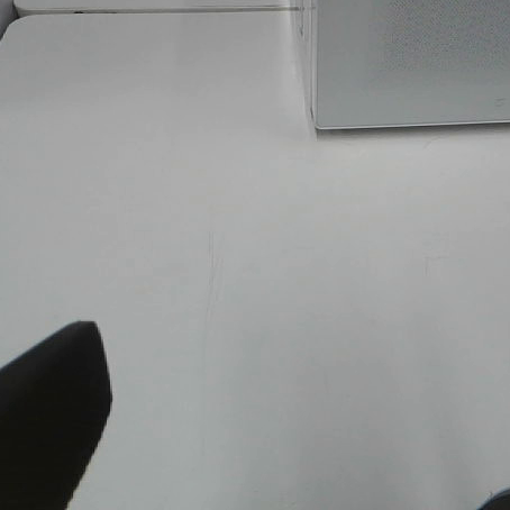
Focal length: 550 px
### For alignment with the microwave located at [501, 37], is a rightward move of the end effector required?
yes

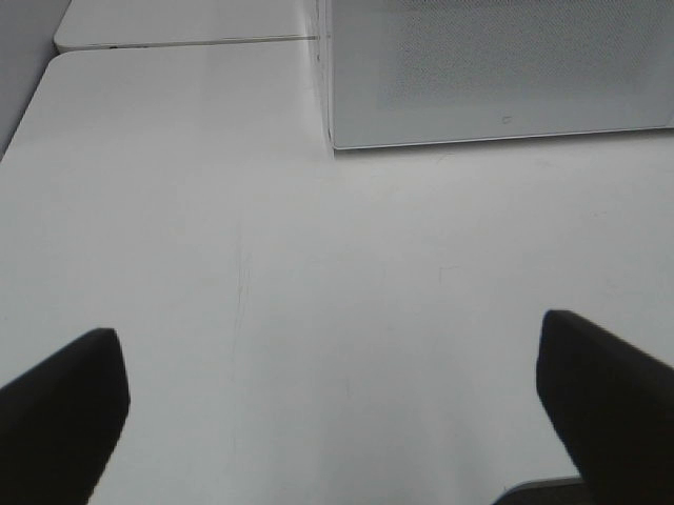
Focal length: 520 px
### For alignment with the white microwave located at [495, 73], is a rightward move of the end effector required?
yes

